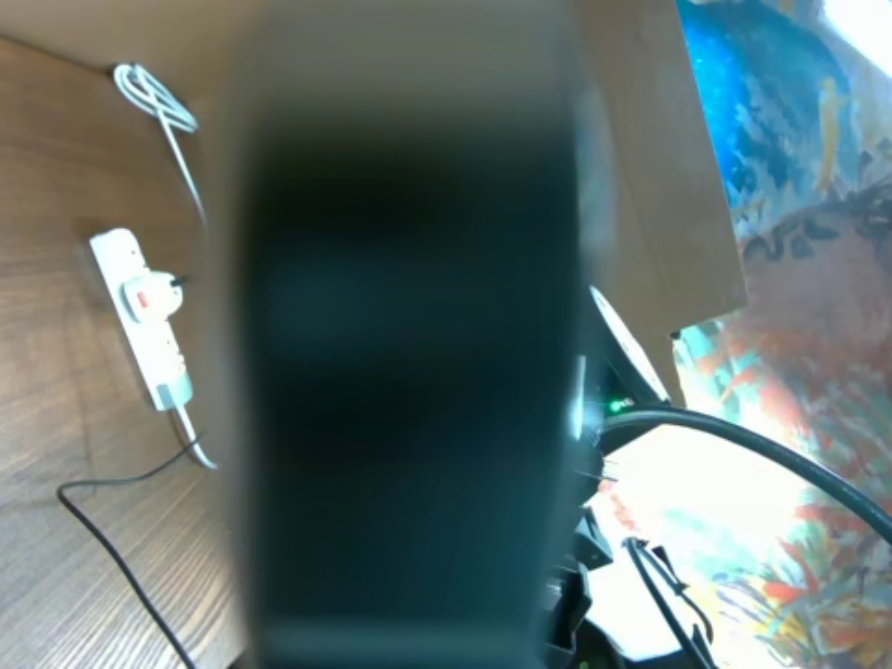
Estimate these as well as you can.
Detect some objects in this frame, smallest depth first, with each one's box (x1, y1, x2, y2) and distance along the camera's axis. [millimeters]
white power plug: [123, 271, 182, 323], 630 mm
white power strip: [91, 229, 193, 411], 637 mm
coiled white cable: [113, 63, 208, 229], 796 mm

